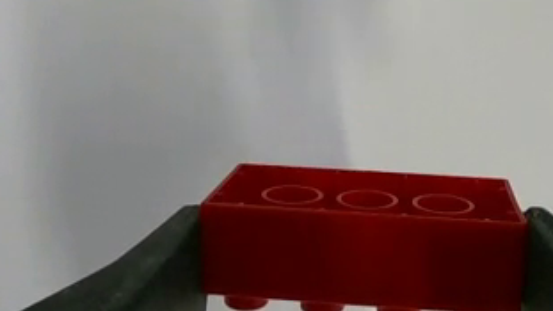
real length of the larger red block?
about 61 mm

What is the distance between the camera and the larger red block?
about 134 mm

